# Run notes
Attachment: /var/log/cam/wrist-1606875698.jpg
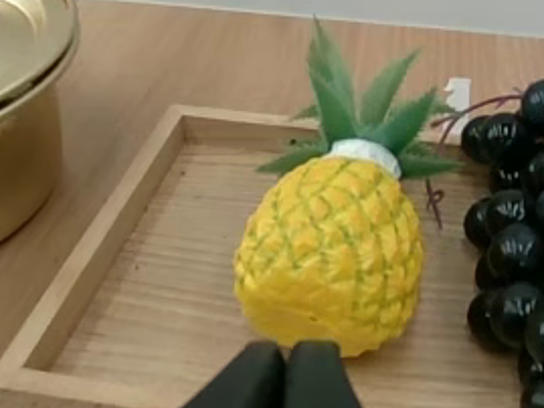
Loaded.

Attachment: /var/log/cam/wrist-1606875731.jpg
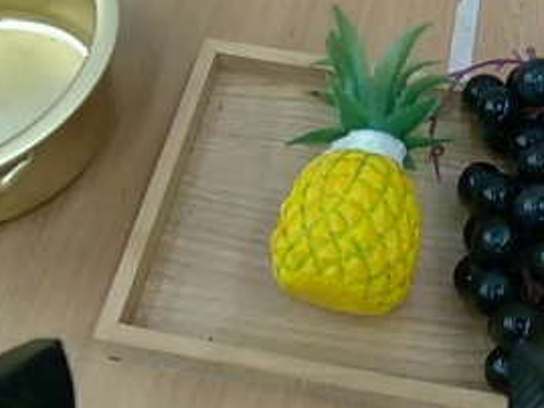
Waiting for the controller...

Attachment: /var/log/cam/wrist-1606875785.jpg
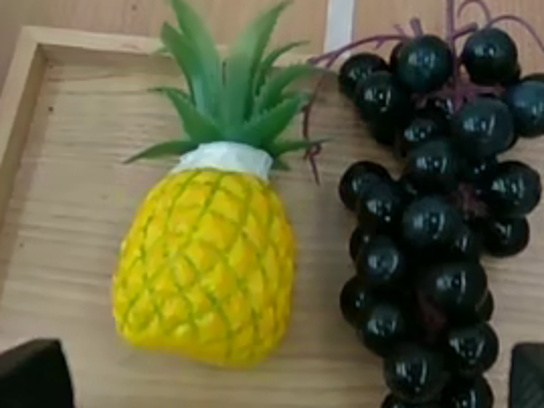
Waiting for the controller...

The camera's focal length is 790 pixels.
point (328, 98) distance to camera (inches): 13.2
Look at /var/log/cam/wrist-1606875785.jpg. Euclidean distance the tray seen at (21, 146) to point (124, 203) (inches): 1.9
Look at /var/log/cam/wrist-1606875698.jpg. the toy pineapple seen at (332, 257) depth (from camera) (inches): 9.0
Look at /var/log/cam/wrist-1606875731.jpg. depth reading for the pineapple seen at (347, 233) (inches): 11.8
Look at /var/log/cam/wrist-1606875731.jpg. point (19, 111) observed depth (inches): 16.4
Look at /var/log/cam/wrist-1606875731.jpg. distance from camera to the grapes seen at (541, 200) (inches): 12.0
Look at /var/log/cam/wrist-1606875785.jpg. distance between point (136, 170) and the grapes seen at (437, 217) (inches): 5.2
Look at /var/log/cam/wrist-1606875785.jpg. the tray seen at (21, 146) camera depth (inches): 13.1
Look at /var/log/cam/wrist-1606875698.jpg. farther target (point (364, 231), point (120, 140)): point (120, 140)
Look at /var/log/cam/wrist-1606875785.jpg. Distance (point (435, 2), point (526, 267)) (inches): 5.4
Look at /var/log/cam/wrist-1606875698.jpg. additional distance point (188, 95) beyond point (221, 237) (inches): 4.0
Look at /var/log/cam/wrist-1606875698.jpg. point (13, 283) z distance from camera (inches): 12.6
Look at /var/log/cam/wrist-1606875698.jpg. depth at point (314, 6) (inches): 19.0
